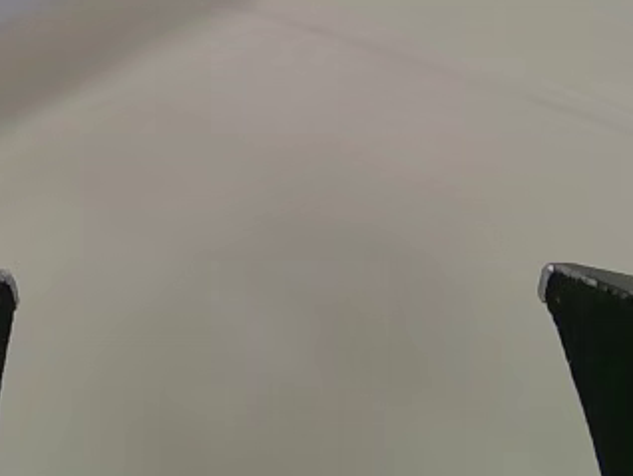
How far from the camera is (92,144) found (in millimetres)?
252

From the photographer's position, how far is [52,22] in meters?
0.30

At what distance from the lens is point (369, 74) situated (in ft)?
0.91

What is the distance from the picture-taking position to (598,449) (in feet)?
0.31

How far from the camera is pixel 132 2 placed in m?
0.31

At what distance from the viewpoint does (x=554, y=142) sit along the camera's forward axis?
252mm

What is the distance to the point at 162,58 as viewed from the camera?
0.937 feet

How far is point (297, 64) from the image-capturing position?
0.923 feet

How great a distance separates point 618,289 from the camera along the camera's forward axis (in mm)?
89

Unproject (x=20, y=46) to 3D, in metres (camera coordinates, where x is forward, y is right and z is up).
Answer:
(0.292, -0.115, 0.075)
